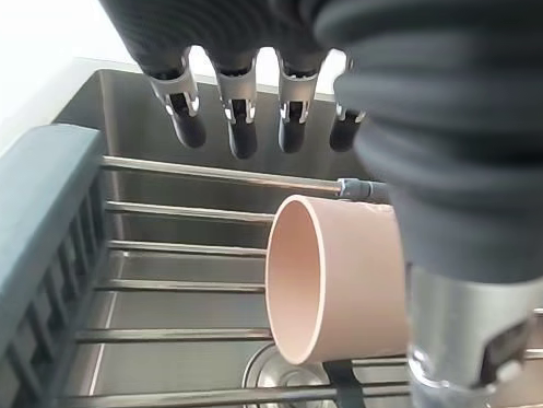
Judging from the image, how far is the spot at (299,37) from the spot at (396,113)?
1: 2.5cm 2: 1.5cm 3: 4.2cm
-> 3
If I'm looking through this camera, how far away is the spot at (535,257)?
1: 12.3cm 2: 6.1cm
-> 2
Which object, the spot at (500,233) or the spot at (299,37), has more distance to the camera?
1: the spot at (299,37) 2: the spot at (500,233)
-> 1
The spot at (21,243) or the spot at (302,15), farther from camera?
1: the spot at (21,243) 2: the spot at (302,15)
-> 1
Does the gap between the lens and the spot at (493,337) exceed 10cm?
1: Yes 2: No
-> 2
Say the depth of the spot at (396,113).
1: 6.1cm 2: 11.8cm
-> 1
